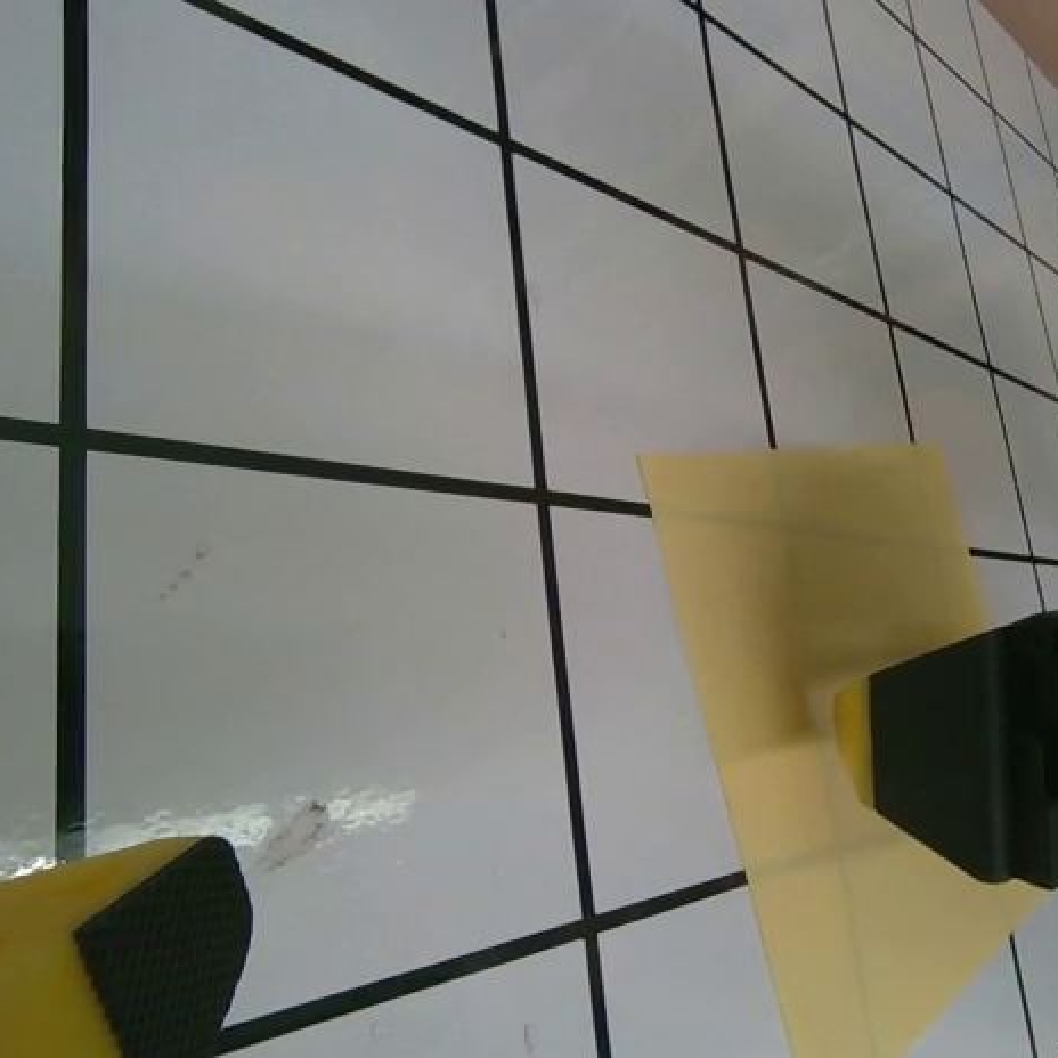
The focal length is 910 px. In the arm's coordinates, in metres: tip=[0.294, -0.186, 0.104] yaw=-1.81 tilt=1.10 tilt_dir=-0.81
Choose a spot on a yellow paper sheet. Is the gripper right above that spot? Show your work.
Yellow paper sheet: pixel (819, 568)
Spot straight below the gripper: (276, 895)
Gap right in the image ≈ 0.164 m
Gap up in the image ≈ 0.105 m
Image right, in the arm's axes = (cos(yaw), sin(yaw)) = (cos(-1.81), sin(-1.81)) = (-0.237, -0.972)
Image up, in the arm's axes = (-sin(yaw), cos(yaw)) = (0.972, -0.237)
Move = gap right × image right + gap up × image up = 0.164 × (-0.237, -0.972) + 0.105 × (0.972, -0.237) = (0.063, -0.184) m
Goal = tip + move = (0.294, -0.186) + (0.063, -0.184) = (0.357, -0.370) m
Length of the move = √(0.063² + (-0.184)²) = 0.194 m
Lined up (within 0.02 m)? 0.194 ≥ 0.02, so no
